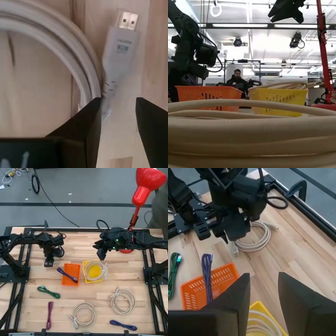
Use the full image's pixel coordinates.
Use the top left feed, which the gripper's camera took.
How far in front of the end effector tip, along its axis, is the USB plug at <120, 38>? 0.9 centimeters
